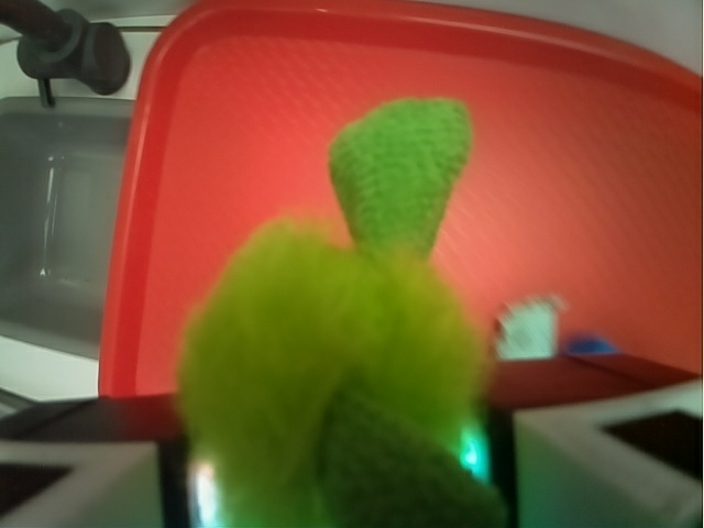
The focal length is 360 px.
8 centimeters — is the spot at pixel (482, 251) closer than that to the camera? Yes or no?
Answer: no
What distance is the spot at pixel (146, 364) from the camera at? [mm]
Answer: 233
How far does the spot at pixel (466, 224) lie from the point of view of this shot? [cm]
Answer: 20.4
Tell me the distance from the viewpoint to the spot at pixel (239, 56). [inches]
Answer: 8.5
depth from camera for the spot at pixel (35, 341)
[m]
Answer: 0.259
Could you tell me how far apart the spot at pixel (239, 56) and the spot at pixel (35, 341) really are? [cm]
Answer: 25.5
